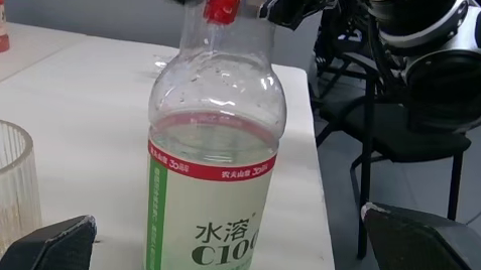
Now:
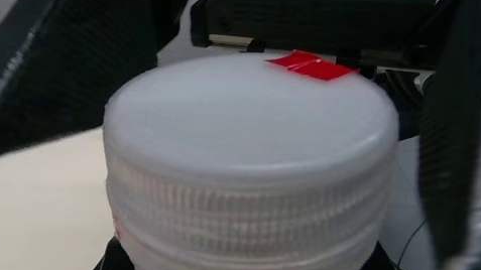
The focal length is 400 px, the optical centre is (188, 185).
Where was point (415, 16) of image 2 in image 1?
out of view
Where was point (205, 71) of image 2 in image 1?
out of view
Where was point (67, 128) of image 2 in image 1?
on the gripper
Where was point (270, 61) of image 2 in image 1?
out of view
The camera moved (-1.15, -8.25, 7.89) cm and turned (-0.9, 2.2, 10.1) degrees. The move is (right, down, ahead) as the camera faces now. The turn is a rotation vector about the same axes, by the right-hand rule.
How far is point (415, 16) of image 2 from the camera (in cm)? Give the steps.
Same point in image 1: out of view, so can't triangulate
Depth by eye ≈ 8.6 cm
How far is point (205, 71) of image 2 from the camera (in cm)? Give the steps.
Same point in image 1: out of view, so can't triangulate
Depth by eye ≈ 6.2 cm
